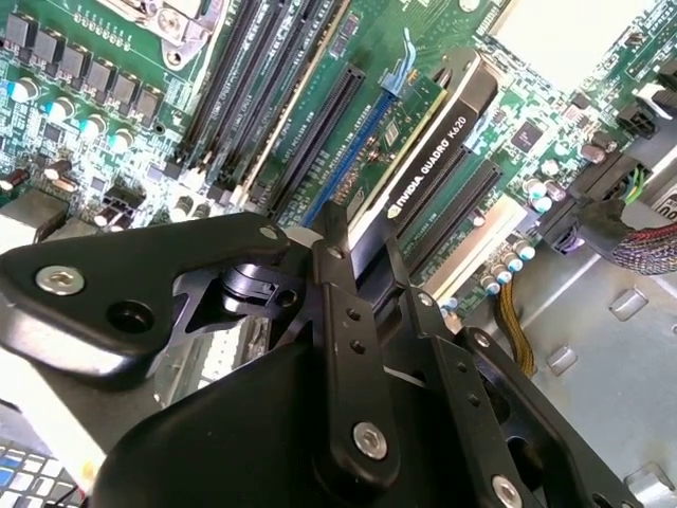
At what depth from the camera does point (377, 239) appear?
14.6 centimetres

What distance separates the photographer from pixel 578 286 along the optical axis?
206 mm

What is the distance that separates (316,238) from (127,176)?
12.2cm

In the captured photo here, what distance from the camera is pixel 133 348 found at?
6.3cm

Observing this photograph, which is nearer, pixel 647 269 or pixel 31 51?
pixel 647 269

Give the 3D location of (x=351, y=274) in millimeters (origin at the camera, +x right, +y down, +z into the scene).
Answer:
(4, 6, 112)

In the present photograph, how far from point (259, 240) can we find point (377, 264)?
1.92 inches

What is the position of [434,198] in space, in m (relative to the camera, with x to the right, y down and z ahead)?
(0.049, -0.028, 0.212)

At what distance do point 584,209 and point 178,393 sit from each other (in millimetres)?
182

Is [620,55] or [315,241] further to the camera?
[620,55]

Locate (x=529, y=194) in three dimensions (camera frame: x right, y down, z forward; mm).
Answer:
(97, -30, 209)

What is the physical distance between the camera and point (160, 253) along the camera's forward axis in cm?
8.3

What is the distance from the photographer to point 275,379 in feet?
0.246

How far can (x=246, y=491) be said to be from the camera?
55 mm

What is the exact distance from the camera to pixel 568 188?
0.211 metres

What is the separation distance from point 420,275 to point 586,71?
0.124 metres

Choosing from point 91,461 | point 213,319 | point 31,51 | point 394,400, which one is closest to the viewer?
point 91,461

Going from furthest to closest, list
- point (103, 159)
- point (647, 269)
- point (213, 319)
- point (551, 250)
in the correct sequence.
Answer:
1. point (551, 250)
2. point (103, 159)
3. point (647, 269)
4. point (213, 319)

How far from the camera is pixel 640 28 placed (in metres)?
0.178

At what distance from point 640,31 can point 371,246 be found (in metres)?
0.154

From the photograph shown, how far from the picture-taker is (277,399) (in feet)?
0.233

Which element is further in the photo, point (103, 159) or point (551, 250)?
point (551, 250)

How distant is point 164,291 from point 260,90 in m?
0.132
